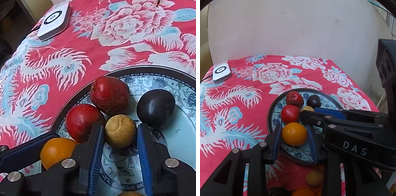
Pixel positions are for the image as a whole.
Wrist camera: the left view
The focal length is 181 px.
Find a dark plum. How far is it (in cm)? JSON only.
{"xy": [156, 108], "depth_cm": 11.9}
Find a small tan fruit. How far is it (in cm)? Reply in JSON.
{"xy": [119, 130], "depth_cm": 11.5}
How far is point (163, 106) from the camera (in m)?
0.12
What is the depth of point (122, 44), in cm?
21.4
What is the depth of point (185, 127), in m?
0.12
